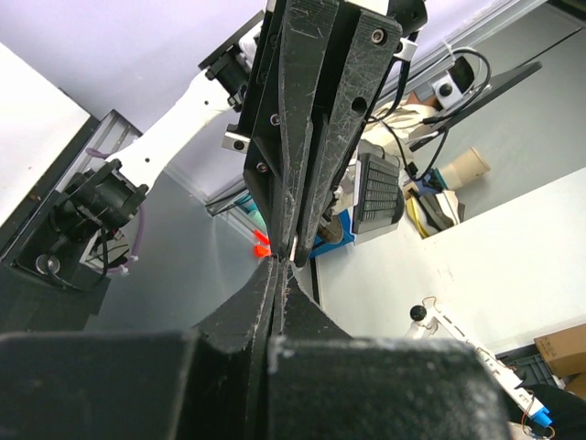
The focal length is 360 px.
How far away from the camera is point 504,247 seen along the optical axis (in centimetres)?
217.7

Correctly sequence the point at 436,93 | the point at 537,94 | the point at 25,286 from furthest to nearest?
1. the point at 537,94
2. the point at 436,93
3. the point at 25,286

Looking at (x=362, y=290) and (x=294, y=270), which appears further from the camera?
(x=362, y=290)

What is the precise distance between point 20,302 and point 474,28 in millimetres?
797

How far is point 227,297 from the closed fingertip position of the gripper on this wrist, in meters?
0.655

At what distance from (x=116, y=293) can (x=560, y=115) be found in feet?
10.653

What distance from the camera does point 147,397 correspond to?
1.19 inches

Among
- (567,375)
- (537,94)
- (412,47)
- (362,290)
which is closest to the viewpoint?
(412,47)

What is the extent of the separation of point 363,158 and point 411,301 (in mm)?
1932

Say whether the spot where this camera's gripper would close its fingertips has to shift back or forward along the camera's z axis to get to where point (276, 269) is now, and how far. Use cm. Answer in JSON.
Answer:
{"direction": "back", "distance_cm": 2.3}

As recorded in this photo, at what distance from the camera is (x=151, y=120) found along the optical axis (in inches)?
29.66

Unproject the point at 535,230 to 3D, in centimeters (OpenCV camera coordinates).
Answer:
(145.6, 3.8, 212.4)

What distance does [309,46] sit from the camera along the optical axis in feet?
0.532

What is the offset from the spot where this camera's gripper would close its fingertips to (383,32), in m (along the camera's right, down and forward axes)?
(0.048, -0.106, 0.017)

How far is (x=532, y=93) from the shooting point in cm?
291.4

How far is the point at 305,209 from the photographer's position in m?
0.160

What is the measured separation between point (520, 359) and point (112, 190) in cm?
208.3

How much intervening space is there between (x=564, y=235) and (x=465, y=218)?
2.360ft

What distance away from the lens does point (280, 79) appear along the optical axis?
165 millimetres

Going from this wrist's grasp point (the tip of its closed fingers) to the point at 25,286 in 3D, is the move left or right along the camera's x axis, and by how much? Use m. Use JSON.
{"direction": "left", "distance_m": 0.335}

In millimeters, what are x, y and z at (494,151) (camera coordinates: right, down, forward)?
(1621, -576, 2838)

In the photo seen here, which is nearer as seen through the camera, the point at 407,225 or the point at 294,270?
the point at 294,270

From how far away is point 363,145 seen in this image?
2.113 ft

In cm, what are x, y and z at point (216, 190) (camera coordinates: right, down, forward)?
(-18.0, -8.2, 87.3)

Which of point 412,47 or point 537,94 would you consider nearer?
point 412,47

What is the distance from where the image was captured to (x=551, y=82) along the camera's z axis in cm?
286.3

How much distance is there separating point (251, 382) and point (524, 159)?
124.52 inches
